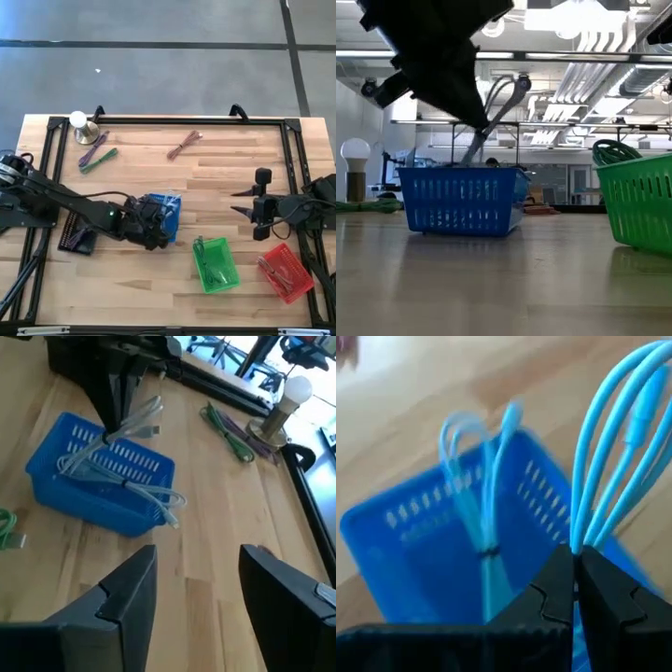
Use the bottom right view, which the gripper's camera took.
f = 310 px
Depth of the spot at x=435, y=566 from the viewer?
Its depth is about 21.0 cm.

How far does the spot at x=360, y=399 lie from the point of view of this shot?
It's about 26.8 cm away.

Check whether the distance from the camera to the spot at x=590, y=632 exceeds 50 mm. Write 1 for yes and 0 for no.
1

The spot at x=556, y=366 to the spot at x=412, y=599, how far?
It comes to 24.1 cm.

